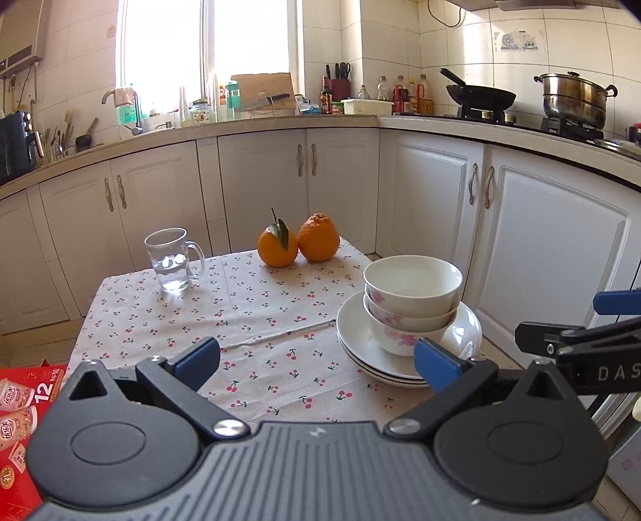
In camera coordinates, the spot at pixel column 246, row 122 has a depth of 40.8 inches.
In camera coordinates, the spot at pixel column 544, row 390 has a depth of 2.5 inches.
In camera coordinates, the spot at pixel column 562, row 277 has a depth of 24.9 inches.
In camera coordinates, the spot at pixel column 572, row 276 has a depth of 23.7 inches.
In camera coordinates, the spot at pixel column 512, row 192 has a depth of 29.2 inches.
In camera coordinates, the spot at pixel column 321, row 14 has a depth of 52.0 inches.
